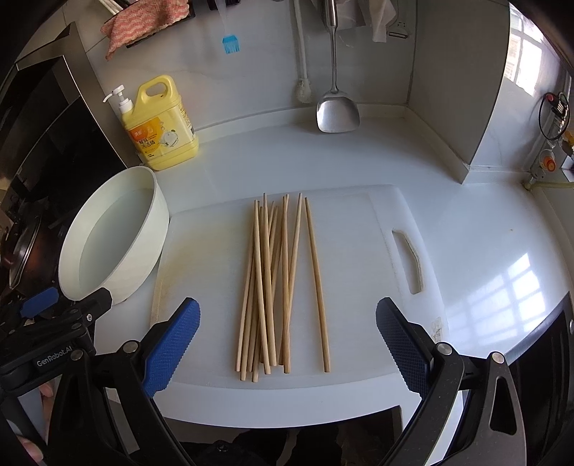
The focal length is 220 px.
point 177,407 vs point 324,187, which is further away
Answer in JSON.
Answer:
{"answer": "point 324,187"}
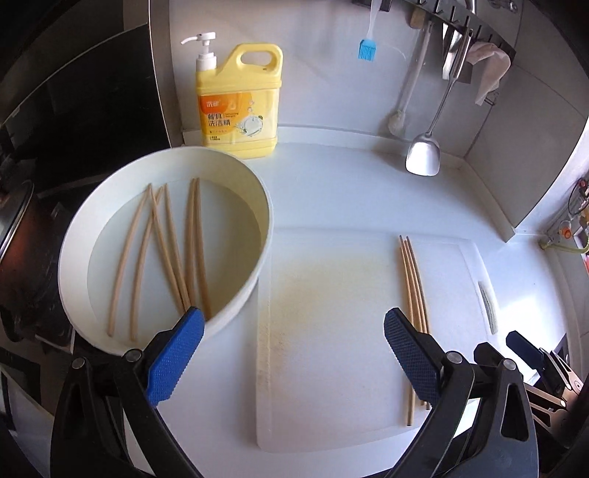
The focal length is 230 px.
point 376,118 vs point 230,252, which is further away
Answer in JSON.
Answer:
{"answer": "point 376,118"}
